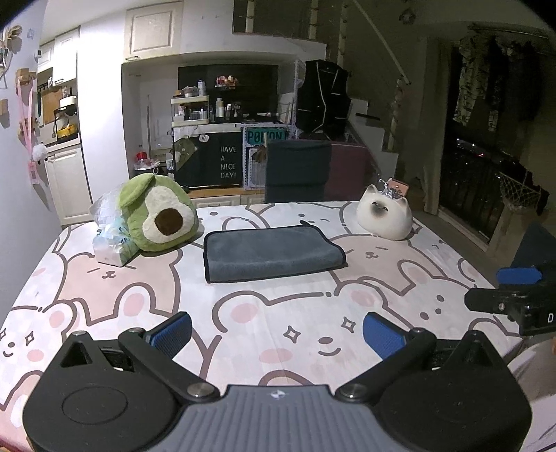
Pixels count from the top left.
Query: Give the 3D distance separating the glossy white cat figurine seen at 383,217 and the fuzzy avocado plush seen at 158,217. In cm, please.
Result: 57.1
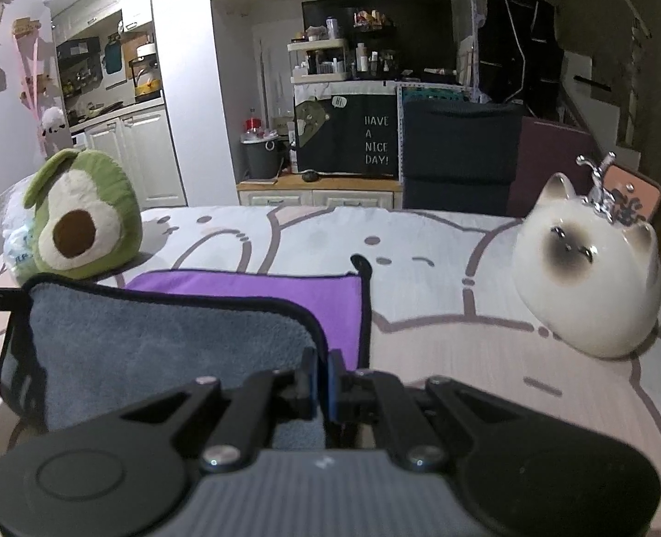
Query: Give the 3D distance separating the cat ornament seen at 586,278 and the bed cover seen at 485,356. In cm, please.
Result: 10.7
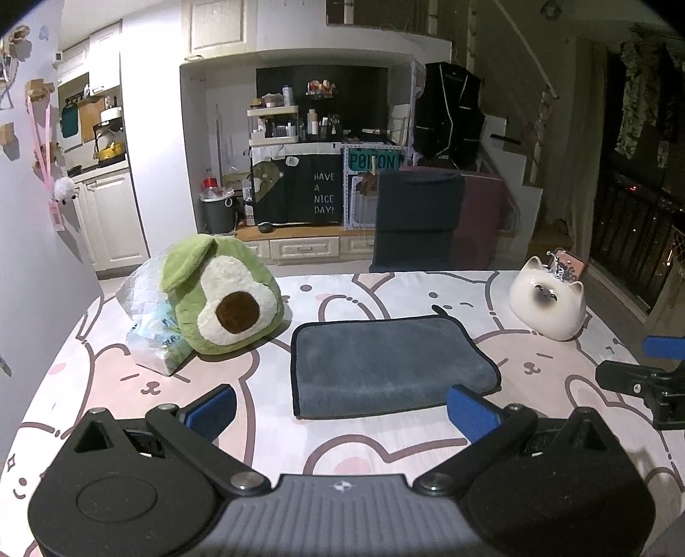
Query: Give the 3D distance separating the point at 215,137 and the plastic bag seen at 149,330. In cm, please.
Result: 218.0
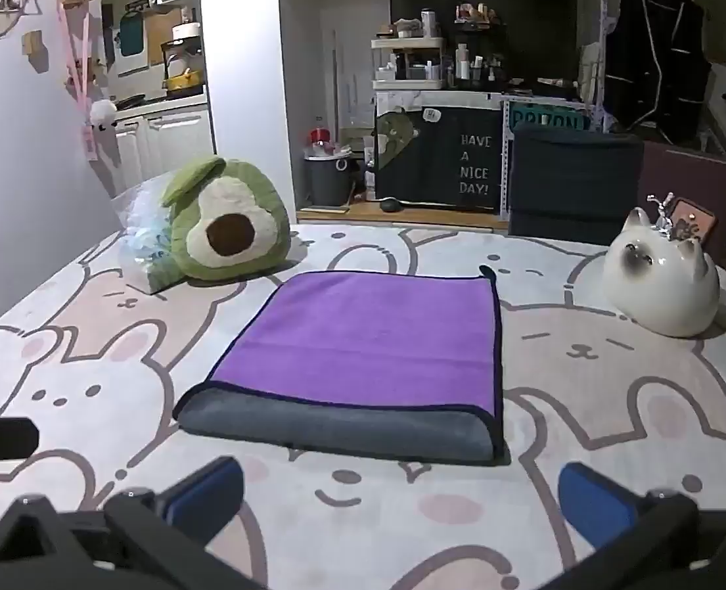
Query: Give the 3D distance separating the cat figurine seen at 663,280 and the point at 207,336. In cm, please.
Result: 54.8
